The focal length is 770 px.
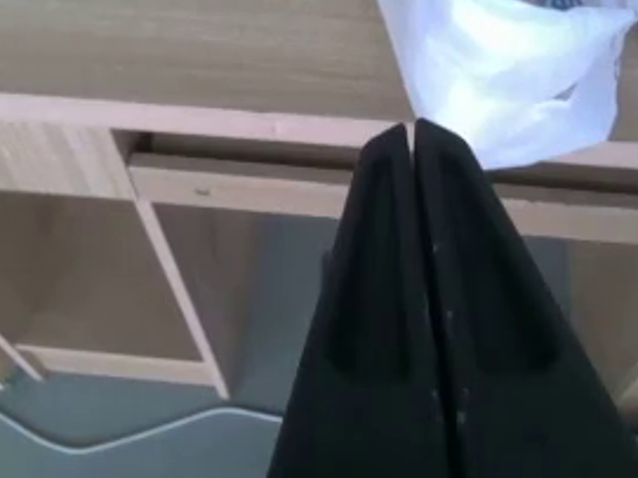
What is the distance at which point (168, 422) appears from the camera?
1.177m

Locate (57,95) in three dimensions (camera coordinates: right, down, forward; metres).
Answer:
(-0.174, -0.096, 0.510)

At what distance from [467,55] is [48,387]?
996 mm

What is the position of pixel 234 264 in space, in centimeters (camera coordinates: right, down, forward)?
(-12.1, 3.5, 110.6)

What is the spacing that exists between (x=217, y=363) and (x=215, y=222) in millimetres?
207

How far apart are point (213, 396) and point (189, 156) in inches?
25.39

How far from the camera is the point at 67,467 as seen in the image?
114.8cm

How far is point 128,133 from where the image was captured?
598 millimetres

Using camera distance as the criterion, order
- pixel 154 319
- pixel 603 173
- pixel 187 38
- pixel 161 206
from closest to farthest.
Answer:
pixel 187 38 < pixel 603 173 < pixel 161 206 < pixel 154 319

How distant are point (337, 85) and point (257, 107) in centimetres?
5.7

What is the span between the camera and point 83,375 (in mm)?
1214

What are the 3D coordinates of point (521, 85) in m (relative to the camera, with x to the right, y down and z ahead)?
(0.114, -0.087, 0.429)

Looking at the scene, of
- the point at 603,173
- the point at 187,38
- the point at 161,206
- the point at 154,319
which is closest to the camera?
the point at 187,38

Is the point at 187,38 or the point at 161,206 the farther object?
the point at 161,206

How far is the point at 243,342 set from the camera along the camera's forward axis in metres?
1.230

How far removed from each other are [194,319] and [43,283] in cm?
33.5

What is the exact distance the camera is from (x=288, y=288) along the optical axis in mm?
1281

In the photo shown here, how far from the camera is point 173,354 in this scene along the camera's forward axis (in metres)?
1.083

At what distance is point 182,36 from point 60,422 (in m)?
0.820

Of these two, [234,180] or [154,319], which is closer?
[234,180]

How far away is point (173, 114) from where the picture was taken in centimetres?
51.3

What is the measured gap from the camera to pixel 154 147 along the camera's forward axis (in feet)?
2.064
